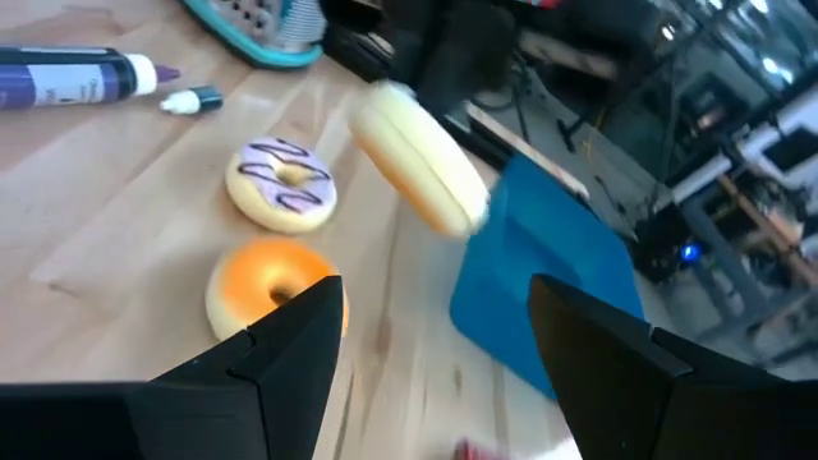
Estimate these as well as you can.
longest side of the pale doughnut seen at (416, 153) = 3 in
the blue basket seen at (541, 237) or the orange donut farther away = The blue basket
